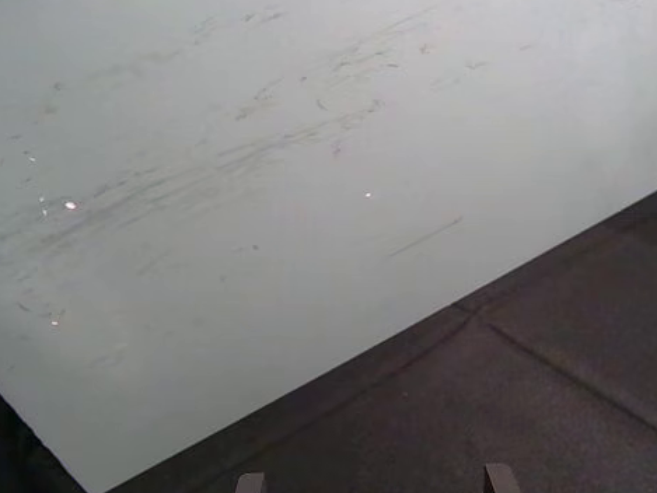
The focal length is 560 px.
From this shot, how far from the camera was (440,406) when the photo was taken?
45.4 cm

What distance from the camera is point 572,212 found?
2.625 ft

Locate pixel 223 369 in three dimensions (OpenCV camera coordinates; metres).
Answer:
(-0.135, 0.159, 0.719)

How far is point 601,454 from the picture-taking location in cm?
32.6

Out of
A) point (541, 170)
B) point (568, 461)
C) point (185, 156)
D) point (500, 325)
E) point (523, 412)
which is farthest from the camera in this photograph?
point (541, 170)

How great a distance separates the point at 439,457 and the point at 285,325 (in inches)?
14.04

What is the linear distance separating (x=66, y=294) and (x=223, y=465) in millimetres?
288

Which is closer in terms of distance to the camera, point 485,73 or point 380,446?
point 380,446

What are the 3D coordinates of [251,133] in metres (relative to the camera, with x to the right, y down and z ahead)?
(-0.088, -0.130, 0.657)

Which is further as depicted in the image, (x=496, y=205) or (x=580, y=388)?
(x=496, y=205)

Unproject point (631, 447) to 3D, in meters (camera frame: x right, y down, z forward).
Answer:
(0.182, 0.121, 0.316)

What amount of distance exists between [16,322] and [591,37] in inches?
31.65

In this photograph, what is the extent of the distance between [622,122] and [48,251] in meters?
0.77

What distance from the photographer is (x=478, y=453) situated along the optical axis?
0.39 m

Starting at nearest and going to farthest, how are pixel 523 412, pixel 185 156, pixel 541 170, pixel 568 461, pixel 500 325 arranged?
pixel 568 461, pixel 523 412, pixel 500 325, pixel 185 156, pixel 541 170

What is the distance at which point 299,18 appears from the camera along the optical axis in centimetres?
64.1

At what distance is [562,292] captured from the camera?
1.696 ft

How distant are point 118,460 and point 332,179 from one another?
1.486ft

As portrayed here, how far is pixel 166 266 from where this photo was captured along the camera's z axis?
67.0 cm

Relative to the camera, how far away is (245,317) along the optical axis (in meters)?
0.71

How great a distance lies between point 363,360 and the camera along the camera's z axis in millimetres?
575

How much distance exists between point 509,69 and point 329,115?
245mm

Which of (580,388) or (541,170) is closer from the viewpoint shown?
(580,388)
